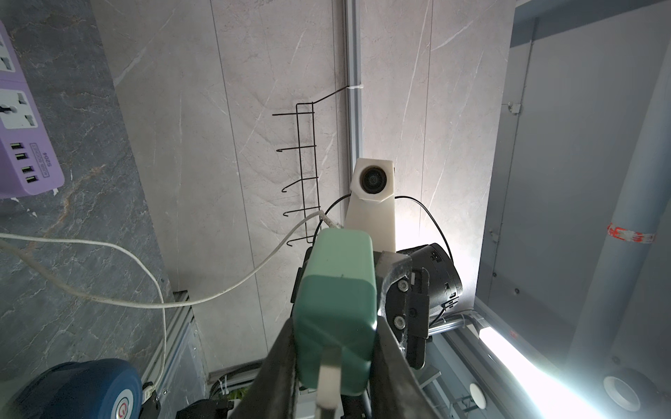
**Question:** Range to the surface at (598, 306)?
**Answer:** 153.3 centimeters.

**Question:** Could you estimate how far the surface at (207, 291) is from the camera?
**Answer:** 63.5 centimeters.

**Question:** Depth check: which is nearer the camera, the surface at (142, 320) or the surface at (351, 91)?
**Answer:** The surface at (142, 320).

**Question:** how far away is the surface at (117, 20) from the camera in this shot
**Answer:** 44.2 centimeters.

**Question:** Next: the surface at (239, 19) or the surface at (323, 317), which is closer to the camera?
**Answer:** The surface at (323, 317).

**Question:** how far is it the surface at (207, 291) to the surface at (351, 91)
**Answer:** 61.4 centimeters.

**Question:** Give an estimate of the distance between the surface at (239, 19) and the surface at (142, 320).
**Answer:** 58.3 centimeters.

